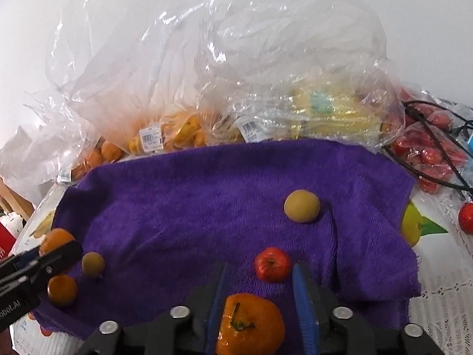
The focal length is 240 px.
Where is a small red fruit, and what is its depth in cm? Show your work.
Pixel: (272, 264)
Edges: (265, 281), (279, 249)
Size in the image = sqrt((279 - 265)^2 + (281 - 249)^2) = 35 px
Physical size: about 2.3 cm
Depth = focal length * physical size / size in the image = 240 * 2.3 / 35 = 15.8 cm
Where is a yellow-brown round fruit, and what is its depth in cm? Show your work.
Pixel: (302, 206)
Edges: (284, 206), (319, 206)
Size in the image = 319 - 284 = 35 px
Physical size: about 2.8 cm
Depth = focal length * physical size / size in the image = 240 * 2.8 / 35 = 19.2 cm
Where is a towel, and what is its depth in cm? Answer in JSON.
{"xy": [164, 216], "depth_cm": 23.2}
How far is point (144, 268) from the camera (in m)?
0.189
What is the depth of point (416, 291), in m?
0.100
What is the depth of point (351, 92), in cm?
17.6
